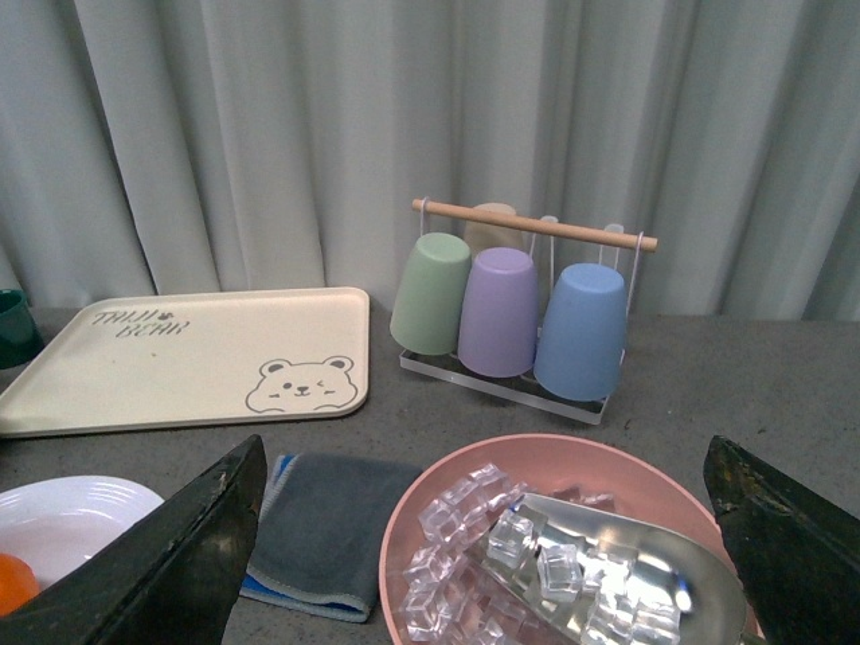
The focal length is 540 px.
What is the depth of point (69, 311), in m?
0.73
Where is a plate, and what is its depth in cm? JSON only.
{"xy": [58, 523], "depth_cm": 41.1}
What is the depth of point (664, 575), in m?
0.28
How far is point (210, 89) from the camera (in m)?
0.60
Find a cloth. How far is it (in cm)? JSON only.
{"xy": [327, 509], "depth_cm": 42.7}
